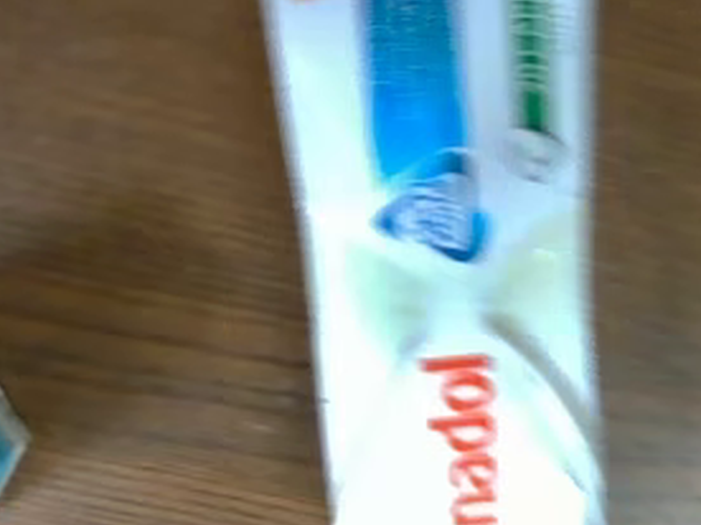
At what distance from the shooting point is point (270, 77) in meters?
0.163

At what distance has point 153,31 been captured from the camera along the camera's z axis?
0.164 m

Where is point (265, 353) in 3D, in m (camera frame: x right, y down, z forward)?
(-0.017, 0.019, 0.172)

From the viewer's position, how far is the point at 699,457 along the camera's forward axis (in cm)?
16.7

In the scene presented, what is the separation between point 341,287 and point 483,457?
0.038 metres

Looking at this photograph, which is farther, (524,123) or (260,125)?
(260,125)

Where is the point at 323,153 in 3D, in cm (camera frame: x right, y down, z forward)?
(-0.4, -1.7, 13.4)

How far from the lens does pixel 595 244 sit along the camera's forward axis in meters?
0.162

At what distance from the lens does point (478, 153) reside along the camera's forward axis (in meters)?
0.130

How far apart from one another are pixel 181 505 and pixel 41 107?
0.085 meters

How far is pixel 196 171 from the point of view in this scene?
0.549 feet

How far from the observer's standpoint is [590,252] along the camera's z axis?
16.2cm

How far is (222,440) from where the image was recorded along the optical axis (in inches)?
6.93

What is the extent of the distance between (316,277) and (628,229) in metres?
0.065

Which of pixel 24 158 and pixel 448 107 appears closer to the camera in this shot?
pixel 448 107

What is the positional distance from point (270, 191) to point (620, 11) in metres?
0.076

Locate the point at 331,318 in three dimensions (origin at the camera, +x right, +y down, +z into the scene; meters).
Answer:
(-0.003, 0.009, 0.140)

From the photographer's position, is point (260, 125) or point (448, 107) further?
point (260, 125)

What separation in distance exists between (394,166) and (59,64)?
7.4 centimetres

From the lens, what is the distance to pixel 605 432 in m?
0.168

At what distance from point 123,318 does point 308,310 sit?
0.122 feet
